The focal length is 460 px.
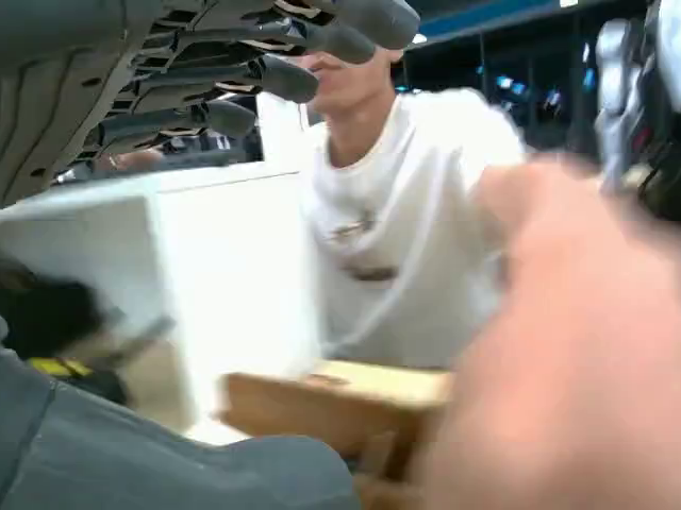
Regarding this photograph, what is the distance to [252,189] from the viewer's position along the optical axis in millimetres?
458

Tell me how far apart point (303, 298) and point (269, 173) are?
0.499ft

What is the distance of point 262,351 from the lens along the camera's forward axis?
0.470 m

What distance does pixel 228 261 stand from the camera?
42.9cm

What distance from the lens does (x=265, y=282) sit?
47.9 cm

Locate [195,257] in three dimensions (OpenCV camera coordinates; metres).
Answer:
(-0.126, 0.002, 0.393)

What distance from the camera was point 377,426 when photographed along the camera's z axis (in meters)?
0.191

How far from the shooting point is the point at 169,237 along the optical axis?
1.206 ft

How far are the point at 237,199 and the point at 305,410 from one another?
27.6 cm

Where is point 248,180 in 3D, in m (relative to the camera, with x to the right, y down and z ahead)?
(-0.091, -0.074, 0.451)

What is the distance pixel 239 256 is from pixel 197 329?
8.5 cm

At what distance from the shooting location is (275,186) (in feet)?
1.610

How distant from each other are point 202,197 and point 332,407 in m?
0.258

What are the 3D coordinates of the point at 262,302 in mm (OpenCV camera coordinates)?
(-81, 49, 474)

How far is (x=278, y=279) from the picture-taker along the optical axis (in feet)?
1.637

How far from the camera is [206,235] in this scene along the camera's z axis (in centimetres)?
40.5

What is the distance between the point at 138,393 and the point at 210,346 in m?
0.143
